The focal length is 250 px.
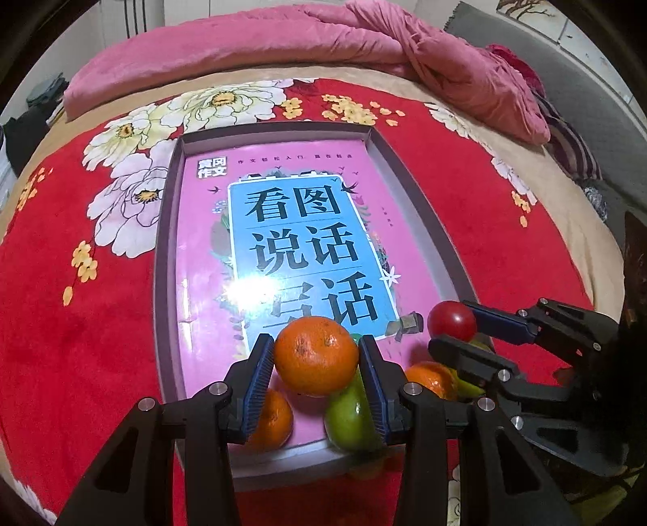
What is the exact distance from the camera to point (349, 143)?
0.272 meters

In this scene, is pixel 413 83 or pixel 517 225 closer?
pixel 517 225

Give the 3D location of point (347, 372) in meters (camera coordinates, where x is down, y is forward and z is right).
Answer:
(0.045, 0.110, 0.013)

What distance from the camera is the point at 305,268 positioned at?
19.2 centimetres

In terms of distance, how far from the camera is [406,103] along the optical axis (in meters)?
0.363

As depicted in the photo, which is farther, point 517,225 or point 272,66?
point 272,66

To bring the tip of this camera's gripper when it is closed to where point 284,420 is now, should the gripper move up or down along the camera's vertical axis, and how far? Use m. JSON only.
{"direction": "down", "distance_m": 0.043}

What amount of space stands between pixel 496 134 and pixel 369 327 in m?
0.675

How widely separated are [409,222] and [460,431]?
0.676 feet

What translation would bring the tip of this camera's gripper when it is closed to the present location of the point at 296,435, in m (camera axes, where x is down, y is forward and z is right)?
(0.068, 0.007, -0.014)

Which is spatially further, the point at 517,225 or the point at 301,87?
the point at 301,87

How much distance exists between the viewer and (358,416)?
0.116m

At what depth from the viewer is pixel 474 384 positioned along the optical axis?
10.5 centimetres

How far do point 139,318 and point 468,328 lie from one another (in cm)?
22.6

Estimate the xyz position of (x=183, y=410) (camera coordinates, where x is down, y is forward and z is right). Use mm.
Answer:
(47, 69, -47)

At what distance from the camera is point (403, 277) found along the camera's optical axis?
0.673ft

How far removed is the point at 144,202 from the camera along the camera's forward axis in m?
0.197

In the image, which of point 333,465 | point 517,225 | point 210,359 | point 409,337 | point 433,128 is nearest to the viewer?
point 333,465

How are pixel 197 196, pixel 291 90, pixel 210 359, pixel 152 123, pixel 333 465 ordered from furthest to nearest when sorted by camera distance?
pixel 291 90, pixel 152 123, pixel 197 196, pixel 210 359, pixel 333 465

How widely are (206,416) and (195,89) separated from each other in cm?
53.3

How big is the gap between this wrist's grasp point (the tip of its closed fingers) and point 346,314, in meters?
0.055

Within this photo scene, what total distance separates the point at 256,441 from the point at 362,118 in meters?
0.386

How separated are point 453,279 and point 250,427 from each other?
0.638 feet

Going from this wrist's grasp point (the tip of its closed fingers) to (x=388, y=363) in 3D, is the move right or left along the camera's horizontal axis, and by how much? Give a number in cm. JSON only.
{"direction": "right", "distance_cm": 2.9}

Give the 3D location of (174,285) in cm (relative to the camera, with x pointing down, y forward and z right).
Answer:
(0.7, 16.5, -10.9)

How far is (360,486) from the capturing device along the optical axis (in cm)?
12.9

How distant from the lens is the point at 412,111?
346mm
